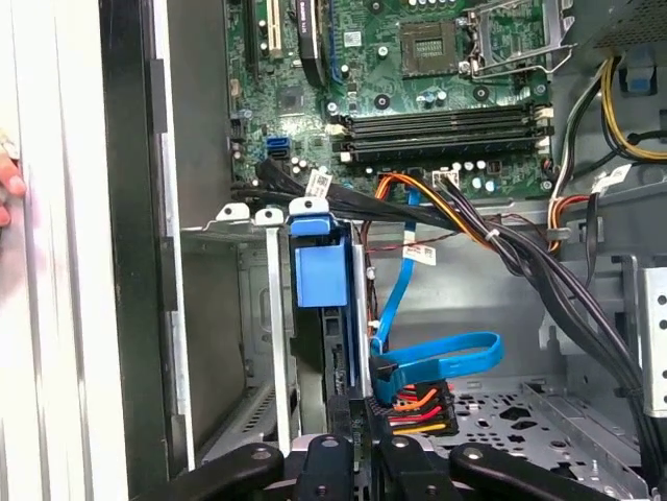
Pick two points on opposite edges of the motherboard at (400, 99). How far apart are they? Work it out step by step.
Actual span: about 24.7 cm
Edges: (229, 99), (549, 99)
Span in pixels = 549 - 229 = 320 px
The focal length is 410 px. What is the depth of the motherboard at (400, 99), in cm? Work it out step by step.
Distance from the camera = focal length * actual span / span in pixels = 410 * 24.7 / 320 = 31.6 cm
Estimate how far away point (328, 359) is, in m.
0.187
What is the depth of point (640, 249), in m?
0.219
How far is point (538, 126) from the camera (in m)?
0.301
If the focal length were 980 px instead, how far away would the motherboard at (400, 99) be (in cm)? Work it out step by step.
Distance from the camera = focal length * actual span / span in pixels = 980 * 24.7 / 320 = 75.6 cm
